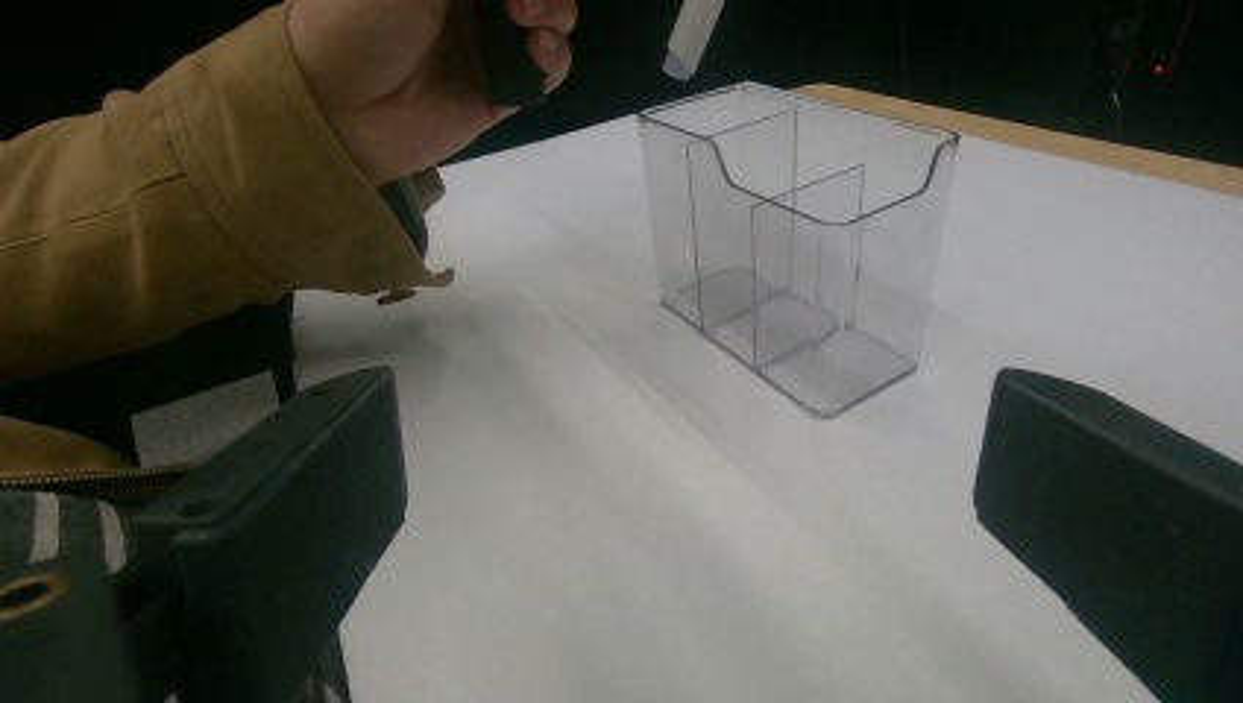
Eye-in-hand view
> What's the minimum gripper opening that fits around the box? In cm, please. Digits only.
12.6
